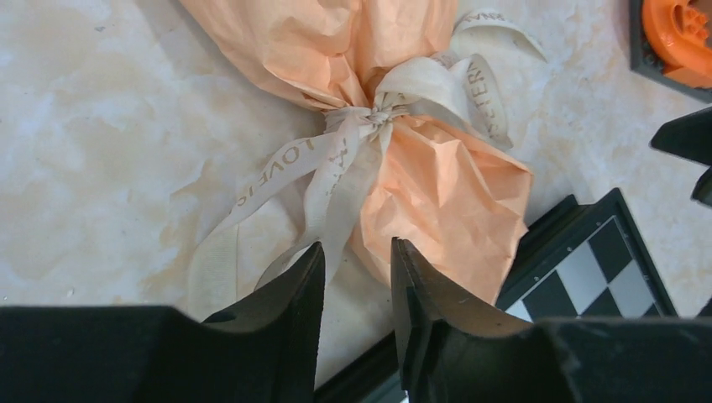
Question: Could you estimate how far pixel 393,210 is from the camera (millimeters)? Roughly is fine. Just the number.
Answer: 189

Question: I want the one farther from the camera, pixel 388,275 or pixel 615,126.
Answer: pixel 615,126

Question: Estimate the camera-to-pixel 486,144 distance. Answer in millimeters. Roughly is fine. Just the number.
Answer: 193

